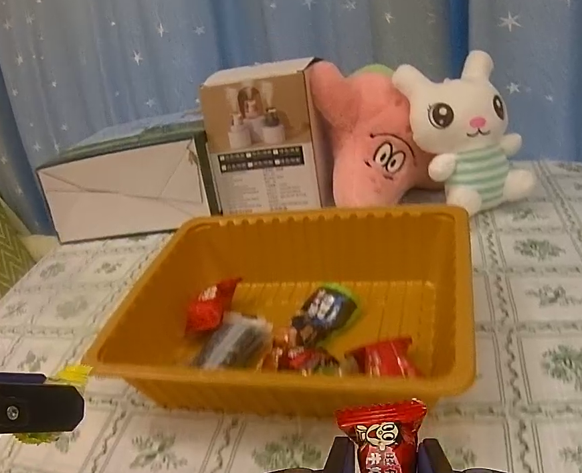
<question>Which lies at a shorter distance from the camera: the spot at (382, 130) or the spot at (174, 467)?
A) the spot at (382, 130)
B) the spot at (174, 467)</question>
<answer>B)</answer>
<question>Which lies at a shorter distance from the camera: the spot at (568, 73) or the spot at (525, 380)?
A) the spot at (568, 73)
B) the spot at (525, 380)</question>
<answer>B)</answer>
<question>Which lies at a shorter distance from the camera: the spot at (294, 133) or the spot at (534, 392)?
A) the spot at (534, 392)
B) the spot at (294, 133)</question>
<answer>A)</answer>
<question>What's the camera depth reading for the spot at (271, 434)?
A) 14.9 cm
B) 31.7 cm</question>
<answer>B)</answer>
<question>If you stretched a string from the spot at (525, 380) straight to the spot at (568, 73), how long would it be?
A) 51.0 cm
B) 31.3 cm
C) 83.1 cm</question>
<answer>A)</answer>
